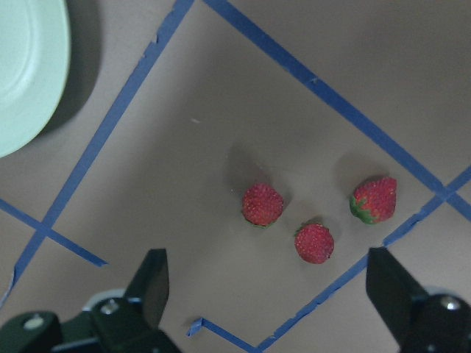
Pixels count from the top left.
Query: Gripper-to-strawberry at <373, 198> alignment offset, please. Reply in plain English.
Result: For the TCP to aim directly at the strawberry at <373, 198>, the required in-plane correction is 82 mm to the right and 3 mm up.
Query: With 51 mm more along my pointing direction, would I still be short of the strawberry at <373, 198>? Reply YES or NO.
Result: YES
